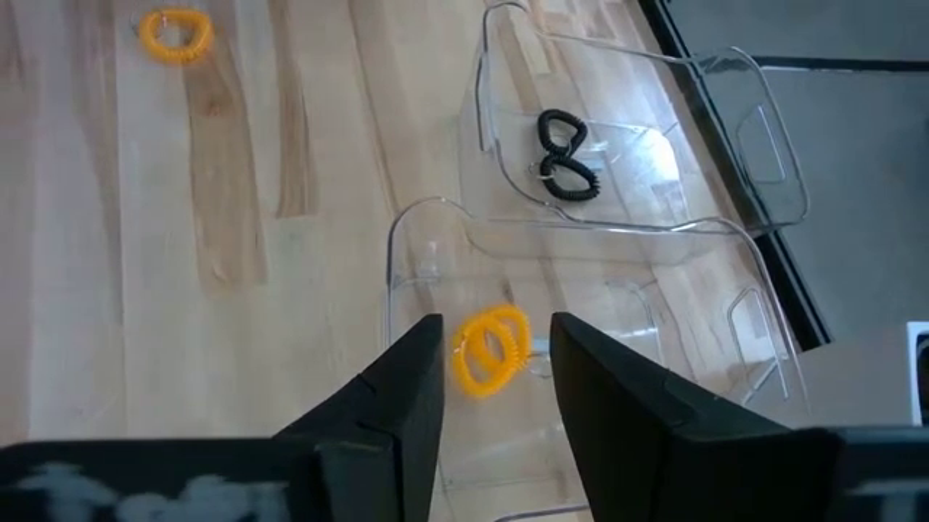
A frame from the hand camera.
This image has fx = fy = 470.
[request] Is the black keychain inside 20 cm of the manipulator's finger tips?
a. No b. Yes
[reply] a. No
